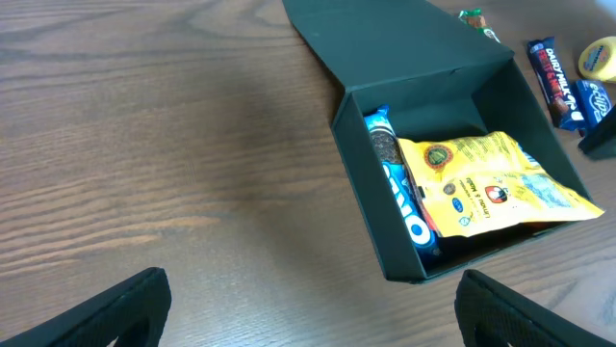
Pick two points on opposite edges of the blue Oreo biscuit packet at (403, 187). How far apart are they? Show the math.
Actual size ≈ 15.7 cm
Edge pixels: (375, 112), (430, 259)
Size in pixels = √((430 - 375)² + (259 - 112)²) = 157 px
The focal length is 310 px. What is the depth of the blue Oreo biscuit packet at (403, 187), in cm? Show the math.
Depth = focal length × actual size / size in pixels = 310 × 15.7 / 157 = 31.0 cm
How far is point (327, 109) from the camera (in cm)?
37.8
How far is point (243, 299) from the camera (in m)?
0.303
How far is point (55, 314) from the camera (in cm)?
27.8
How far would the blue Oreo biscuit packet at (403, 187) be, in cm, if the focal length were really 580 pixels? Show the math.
Depth = focal length × actual size / size in pixels = 580 × 15.7 / 157 = 58.0 cm
